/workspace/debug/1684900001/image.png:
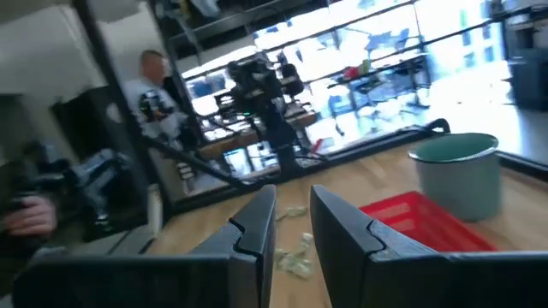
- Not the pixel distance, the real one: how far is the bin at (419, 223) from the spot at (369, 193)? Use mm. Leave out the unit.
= 159
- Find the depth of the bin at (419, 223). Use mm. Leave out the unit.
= 387
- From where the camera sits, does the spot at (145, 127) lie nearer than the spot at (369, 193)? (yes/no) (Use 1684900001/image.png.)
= No.
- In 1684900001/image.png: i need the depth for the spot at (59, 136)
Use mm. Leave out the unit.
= 1911
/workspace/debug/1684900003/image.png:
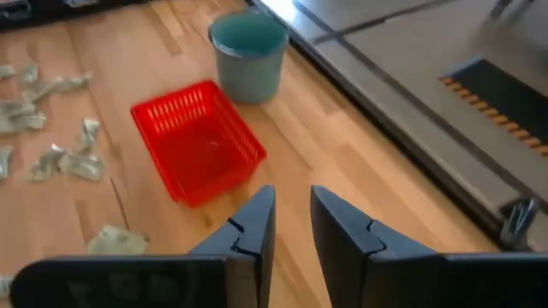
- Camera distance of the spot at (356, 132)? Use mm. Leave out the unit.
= 415
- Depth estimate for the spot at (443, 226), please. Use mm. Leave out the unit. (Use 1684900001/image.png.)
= 329
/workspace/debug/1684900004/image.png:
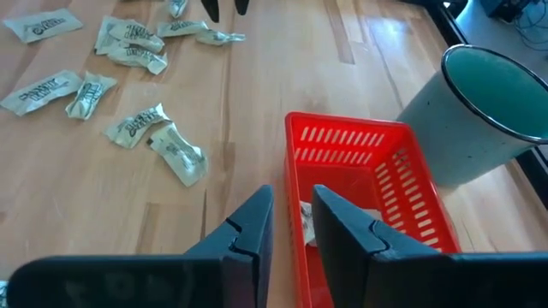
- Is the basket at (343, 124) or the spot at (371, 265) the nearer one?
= spot at (371, 265)
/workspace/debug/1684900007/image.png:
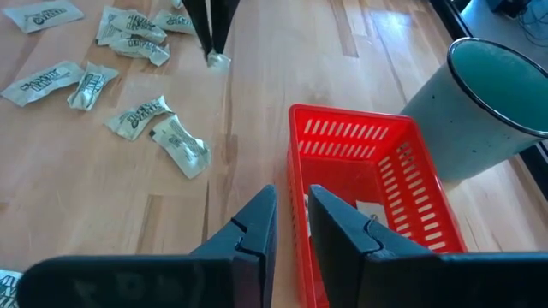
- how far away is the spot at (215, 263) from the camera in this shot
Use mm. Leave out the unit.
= 35
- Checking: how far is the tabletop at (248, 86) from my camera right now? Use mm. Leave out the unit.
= 296
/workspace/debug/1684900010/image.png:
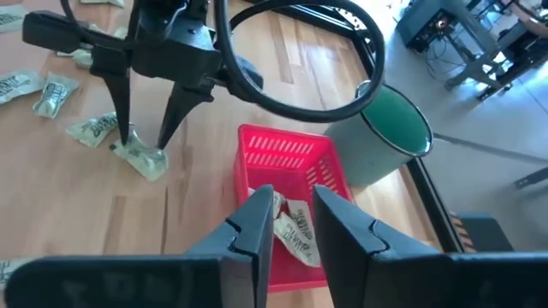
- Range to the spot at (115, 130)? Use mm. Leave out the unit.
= 276
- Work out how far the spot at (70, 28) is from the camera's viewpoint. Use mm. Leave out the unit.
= 197
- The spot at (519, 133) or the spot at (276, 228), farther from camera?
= spot at (519, 133)
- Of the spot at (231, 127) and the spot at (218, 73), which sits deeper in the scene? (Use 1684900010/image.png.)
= spot at (231, 127)
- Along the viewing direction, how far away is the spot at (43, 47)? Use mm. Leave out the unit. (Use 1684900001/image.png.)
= 1894
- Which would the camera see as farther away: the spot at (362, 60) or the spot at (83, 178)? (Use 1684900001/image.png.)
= spot at (362, 60)
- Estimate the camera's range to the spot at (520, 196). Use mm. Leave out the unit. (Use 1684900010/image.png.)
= 2318
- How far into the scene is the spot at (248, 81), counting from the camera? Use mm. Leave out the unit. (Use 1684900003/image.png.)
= 391
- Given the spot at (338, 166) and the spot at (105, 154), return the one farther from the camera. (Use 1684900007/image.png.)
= spot at (338, 166)
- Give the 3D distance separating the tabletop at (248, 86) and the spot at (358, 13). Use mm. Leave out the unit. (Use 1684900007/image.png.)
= 247
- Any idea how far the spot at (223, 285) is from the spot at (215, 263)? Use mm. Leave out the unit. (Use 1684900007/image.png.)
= 3
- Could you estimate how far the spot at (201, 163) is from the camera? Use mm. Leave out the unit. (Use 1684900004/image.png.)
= 240
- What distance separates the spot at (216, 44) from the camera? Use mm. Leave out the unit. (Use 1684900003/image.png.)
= 363
